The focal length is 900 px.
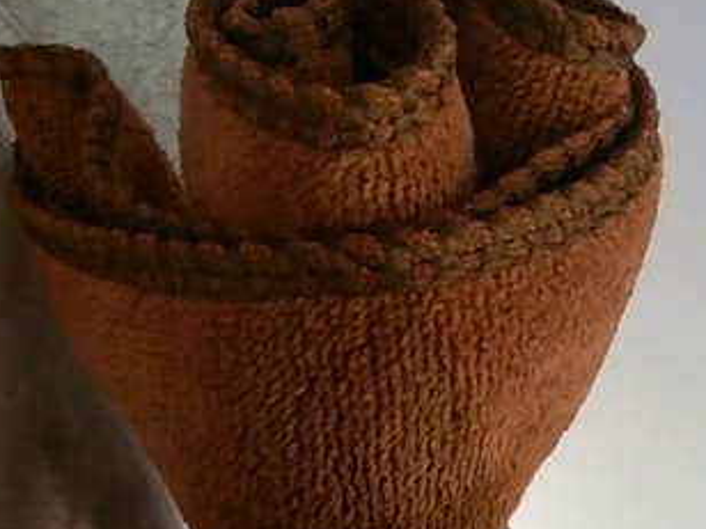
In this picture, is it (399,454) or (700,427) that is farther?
(700,427)

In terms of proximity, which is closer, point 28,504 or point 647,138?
point 647,138

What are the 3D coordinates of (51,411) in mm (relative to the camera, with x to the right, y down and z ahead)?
(-45, 22, 136)

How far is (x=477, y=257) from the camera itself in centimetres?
7.6

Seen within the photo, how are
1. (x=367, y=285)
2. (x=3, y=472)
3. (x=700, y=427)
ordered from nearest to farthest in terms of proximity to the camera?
(x=367, y=285) → (x=3, y=472) → (x=700, y=427)

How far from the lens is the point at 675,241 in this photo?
0.303m

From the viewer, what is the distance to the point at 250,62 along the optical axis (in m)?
0.081

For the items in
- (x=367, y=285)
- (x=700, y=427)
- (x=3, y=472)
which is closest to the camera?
(x=367, y=285)

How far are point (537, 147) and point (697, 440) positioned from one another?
297 millimetres

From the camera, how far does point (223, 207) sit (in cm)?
8.4

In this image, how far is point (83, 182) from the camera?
0.088 m

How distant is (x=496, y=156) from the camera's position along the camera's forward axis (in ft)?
0.304

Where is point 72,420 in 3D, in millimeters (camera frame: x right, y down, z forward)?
(-43, 24, 140)

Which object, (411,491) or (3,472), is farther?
(3,472)

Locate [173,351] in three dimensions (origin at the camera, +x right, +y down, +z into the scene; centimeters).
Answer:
(-1.6, 0.8, 8.1)

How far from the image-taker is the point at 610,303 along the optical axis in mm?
89

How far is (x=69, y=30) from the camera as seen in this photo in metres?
0.194

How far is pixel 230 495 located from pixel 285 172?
3.2 cm

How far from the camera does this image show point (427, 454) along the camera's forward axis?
8.3 cm

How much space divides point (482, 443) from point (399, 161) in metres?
0.029

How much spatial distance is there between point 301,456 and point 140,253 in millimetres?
23

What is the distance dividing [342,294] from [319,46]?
2.8 cm
